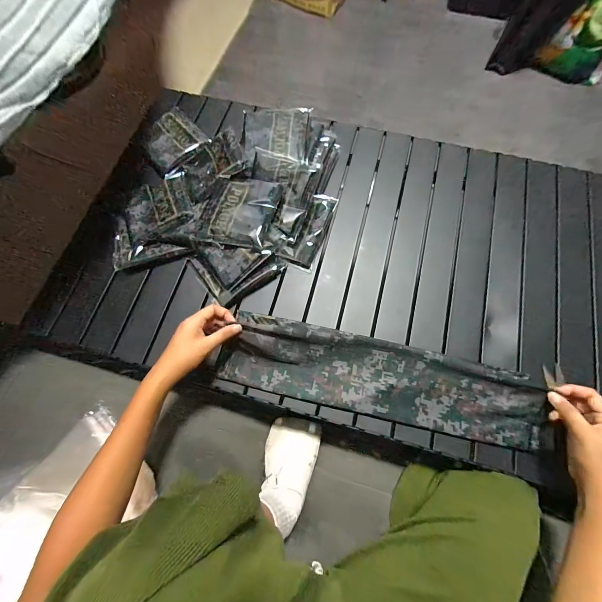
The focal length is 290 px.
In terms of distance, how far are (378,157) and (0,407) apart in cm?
83.6

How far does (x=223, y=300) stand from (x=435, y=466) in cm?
43.0

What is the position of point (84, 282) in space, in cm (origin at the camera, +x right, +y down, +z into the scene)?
(-45.1, -3.8, 61.2)

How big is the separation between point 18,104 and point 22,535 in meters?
0.568

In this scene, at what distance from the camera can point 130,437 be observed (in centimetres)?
35.0

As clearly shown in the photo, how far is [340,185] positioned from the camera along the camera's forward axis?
1.931 feet

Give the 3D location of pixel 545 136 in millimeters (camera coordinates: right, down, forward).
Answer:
(966, -648, 1159)

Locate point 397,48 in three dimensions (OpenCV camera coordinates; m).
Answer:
(0.427, -1.116, 1.296)

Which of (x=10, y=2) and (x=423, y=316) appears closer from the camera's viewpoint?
(x=10, y=2)

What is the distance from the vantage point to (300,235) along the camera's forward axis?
1.748ft

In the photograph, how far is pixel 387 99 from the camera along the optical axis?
1151mm

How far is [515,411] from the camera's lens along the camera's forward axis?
1.378 feet

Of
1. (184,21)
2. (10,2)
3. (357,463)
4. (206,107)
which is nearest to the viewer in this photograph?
(10,2)

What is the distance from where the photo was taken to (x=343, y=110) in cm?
113.7

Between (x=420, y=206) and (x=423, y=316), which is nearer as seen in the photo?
(x=423, y=316)

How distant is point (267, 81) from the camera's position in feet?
3.937

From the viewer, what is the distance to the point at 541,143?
1.161 m

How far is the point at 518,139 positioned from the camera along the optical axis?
113.6cm

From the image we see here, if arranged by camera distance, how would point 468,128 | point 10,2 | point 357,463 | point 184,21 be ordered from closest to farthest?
point 10,2 < point 357,463 < point 468,128 < point 184,21

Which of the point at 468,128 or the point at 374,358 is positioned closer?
the point at 374,358

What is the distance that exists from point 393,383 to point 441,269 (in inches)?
8.94

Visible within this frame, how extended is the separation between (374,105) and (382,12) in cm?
69.9

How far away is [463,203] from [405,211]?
11.3 centimetres
